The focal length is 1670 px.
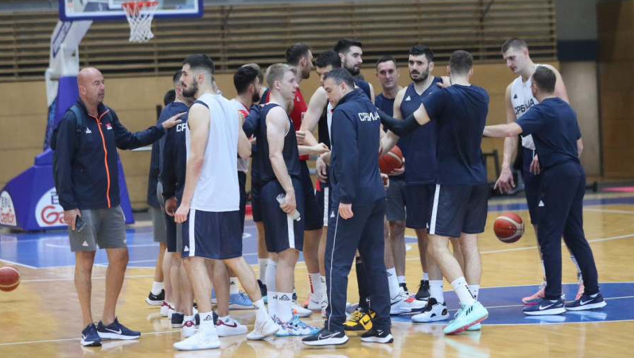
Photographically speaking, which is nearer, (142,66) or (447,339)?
(447,339)

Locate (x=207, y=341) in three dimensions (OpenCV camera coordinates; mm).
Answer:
(-785, 1162, 11953)

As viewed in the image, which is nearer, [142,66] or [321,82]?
[321,82]

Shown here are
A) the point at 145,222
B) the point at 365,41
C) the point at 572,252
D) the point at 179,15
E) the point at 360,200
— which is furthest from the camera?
the point at 365,41

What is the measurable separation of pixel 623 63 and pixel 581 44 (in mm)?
1488

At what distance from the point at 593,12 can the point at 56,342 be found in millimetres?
30740

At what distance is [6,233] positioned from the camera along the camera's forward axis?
29.3 metres

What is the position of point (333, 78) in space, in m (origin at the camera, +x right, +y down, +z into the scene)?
(0.12, -0.72, 12.05)

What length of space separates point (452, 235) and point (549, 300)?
139cm

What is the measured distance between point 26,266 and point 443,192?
954 cm

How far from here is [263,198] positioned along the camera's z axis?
504 inches

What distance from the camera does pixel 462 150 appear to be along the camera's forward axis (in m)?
12.8

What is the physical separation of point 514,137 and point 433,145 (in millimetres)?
975

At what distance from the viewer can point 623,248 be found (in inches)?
808

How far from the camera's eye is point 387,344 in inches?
469

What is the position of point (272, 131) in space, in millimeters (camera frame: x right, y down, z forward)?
(-330, -359, 12539)

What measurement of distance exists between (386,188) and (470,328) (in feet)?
7.77

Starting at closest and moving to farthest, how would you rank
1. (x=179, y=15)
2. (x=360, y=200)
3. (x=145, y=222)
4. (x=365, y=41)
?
(x=360, y=200)
(x=179, y=15)
(x=145, y=222)
(x=365, y=41)

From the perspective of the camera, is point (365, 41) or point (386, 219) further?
point (365, 41)

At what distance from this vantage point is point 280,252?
1277 cm

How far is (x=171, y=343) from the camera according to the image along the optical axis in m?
12.5

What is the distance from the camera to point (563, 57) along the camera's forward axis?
41531mm

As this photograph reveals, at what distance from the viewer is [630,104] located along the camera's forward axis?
4100cm
